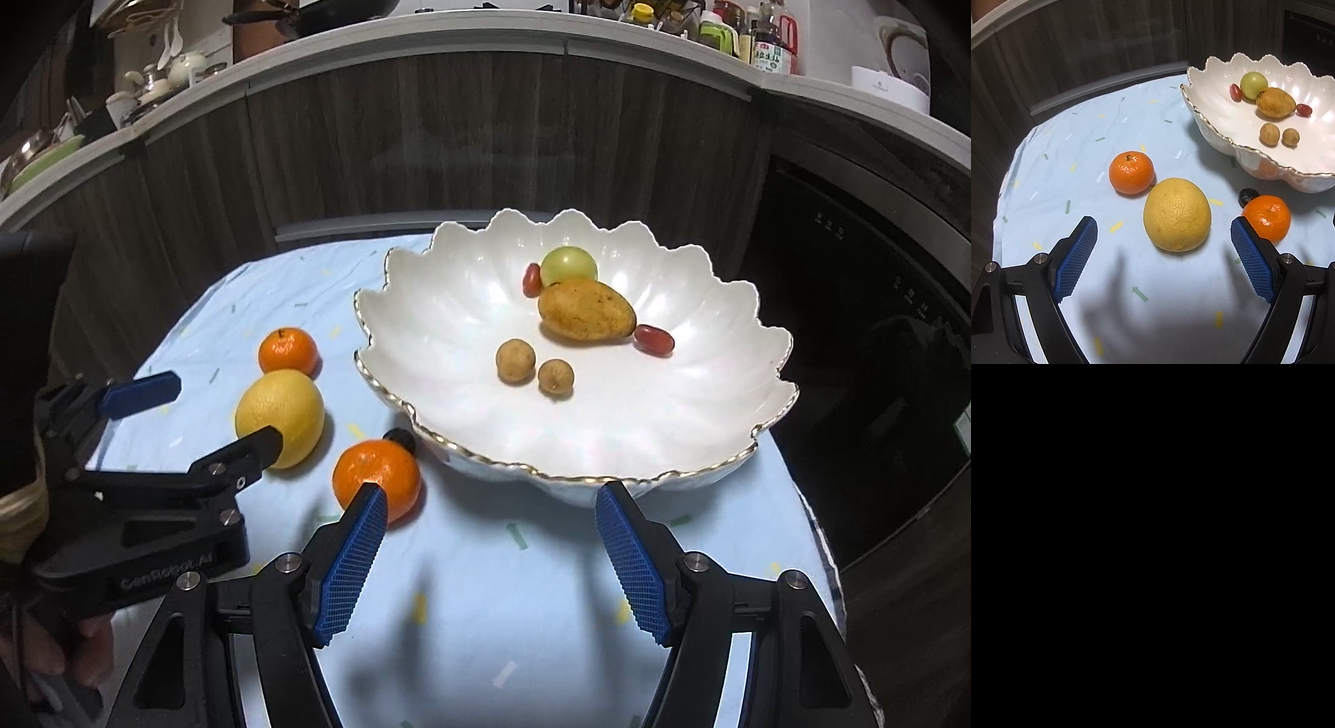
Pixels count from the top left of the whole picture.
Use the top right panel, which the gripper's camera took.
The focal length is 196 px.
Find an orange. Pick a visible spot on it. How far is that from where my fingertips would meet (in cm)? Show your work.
Where the fingertips would meet: at (1163, 217), depth ≈ 13.1 cm
Orange: at (1131, 172), depth ≈ 18.6 cm
Forward = object depth - fingertip depth = 18.6 - 13.1 = 5.5 cm
Right of the fingertips ≈ -3.1 cm
Down from the fingertips ≈ -2.9 cm
Straight-line distance = √(forward² + right² + down²) = √(5.5² + (-3.1)² + (-2.9)²) = 6.9 cm
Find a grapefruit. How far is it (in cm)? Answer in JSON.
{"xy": [1177, 214], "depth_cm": 13.2}
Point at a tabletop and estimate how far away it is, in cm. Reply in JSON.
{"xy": [1134, 315], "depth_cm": 12.1}
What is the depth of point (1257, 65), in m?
0.292
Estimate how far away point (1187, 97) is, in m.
0.207
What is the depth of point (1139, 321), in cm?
11.8
